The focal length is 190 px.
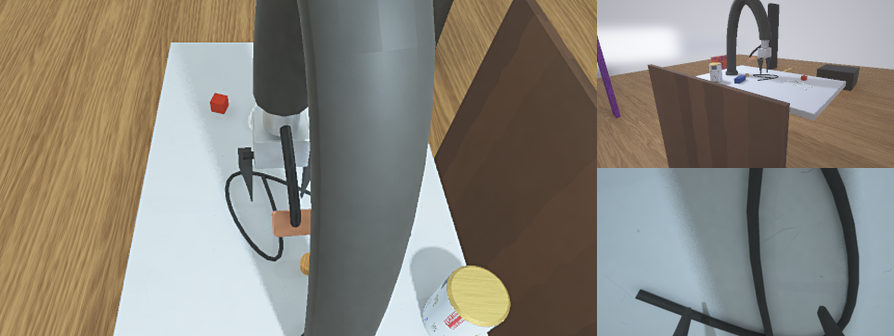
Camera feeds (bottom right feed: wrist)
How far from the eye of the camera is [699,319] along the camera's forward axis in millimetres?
139

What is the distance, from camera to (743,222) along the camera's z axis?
0.358ft

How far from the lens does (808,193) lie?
0.10 m

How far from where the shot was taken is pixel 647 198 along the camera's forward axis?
0.10m

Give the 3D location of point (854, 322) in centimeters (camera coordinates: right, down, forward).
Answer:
(9.4, 6.1, 16.4)

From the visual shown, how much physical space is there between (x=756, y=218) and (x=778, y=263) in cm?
3.9

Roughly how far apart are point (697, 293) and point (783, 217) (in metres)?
0.08

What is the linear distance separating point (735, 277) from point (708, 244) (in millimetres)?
31

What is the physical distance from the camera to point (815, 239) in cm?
11.8

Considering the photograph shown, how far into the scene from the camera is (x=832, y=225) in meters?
0.11

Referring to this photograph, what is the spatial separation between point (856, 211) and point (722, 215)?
0.08 meters

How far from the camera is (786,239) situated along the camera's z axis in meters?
0.12

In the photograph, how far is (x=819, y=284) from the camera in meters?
0.14

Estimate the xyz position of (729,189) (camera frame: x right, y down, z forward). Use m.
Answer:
(-0.008, -0.033, 0.099)

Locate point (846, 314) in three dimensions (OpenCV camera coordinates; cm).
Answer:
(8.0, 4.9, 14.9)

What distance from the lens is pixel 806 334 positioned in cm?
16.8
